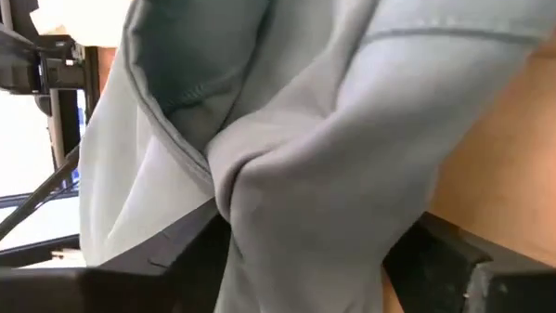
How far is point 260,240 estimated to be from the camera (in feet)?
0.28

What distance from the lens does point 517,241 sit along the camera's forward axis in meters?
0.08

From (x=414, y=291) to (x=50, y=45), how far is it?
72.3 centimetres

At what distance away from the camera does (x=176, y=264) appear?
0.199 ft

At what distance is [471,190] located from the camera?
9.0 cm

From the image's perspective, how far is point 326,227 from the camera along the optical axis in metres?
0.09

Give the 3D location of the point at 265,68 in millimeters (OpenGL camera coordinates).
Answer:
(-6, 39, -134)

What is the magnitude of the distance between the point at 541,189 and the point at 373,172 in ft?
0.14

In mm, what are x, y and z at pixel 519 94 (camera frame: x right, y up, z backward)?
(63, 16, -78)

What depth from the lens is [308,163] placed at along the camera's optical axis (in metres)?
0.07

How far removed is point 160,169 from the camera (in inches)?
5.26

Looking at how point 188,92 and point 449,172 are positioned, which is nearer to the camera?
point 449,172

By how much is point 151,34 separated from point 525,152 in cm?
13.0

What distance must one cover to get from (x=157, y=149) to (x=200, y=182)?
0.04 m

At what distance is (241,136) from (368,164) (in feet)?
0.13

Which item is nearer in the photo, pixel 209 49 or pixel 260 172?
pixel 260 172

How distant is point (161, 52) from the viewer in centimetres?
12.1

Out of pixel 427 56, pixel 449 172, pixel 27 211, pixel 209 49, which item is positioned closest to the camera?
pixel 427 56

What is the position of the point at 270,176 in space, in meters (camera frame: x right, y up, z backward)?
(-0.002, -0.005, -0.076)

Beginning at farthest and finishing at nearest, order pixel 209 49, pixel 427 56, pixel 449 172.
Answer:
1. pixel 209 49
2. pixel 449 172
3. pixel 427 56

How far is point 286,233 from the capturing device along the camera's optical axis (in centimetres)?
8.5

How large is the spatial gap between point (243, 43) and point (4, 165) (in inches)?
126.19

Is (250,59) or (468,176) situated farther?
(250,59)
